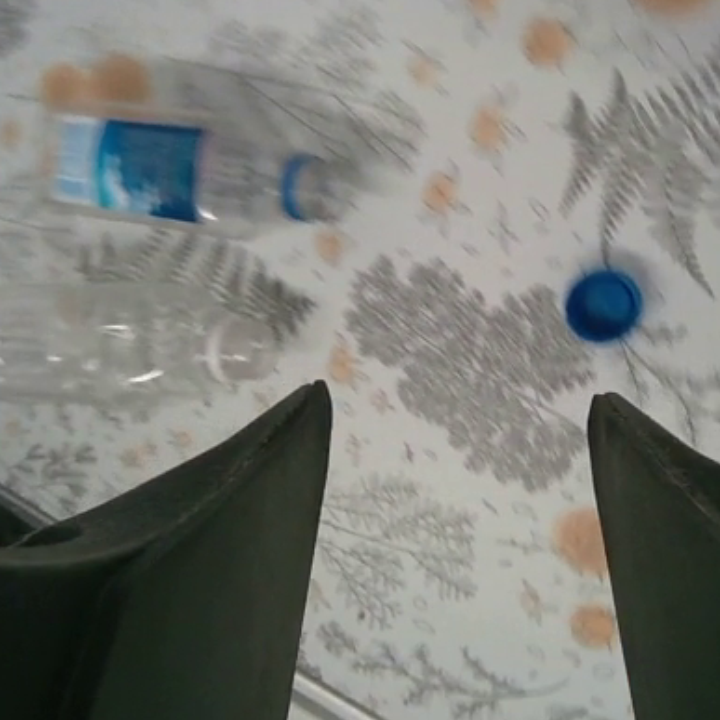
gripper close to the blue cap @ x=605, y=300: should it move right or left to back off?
left

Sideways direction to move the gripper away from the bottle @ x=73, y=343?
right

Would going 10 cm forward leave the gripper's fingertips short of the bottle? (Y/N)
Y

